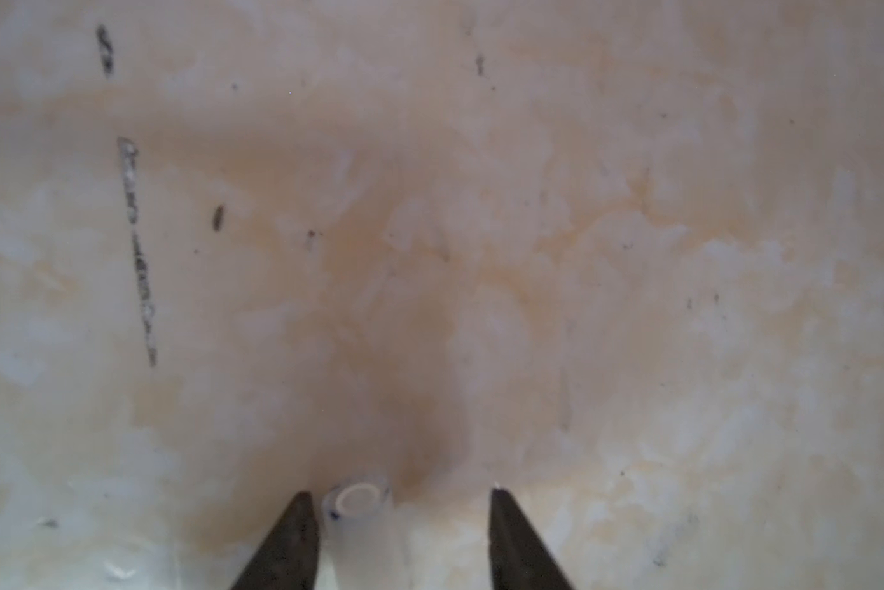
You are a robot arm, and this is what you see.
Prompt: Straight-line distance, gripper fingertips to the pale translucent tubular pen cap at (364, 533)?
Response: 1.1cm

